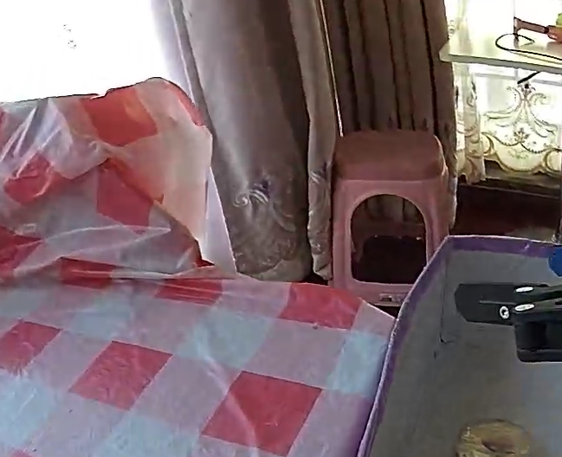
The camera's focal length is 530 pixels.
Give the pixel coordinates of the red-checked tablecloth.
<36, 395>
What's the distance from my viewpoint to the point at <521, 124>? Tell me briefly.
The depth is 175.6 cm.
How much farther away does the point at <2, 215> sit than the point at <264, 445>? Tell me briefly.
Something like 18.0 cm.
